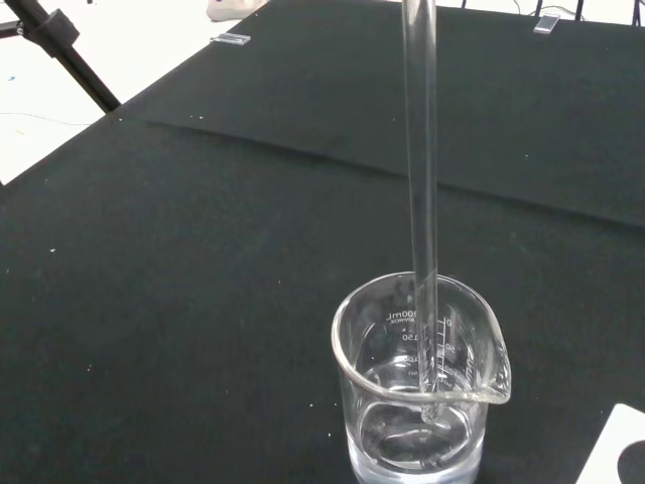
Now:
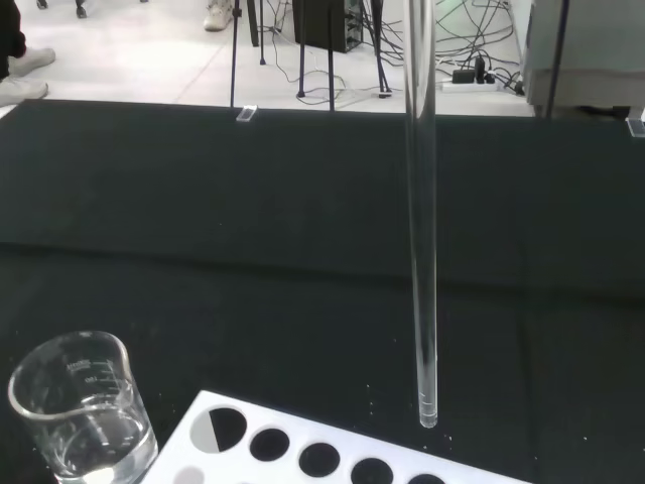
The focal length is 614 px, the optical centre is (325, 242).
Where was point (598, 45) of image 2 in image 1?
out of view
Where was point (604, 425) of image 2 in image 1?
out of view
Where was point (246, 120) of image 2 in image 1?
[546, 31]
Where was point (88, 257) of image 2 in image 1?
[362, 175]
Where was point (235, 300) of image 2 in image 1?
[560, 260]
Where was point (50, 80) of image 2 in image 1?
out of view
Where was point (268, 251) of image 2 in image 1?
[600, 200]
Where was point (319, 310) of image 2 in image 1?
out of view
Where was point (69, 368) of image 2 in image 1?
[390, 318]
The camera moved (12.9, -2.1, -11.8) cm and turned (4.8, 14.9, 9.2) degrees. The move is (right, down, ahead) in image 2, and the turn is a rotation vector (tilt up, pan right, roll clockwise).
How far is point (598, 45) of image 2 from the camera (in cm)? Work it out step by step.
Same point in image 1: out of view, so can't triangulate
Depth: about 211.7 cm
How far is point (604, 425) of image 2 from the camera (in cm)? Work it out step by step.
Same point in image 1: out of view, so can't triangulate
Depth: about 43.8 cm
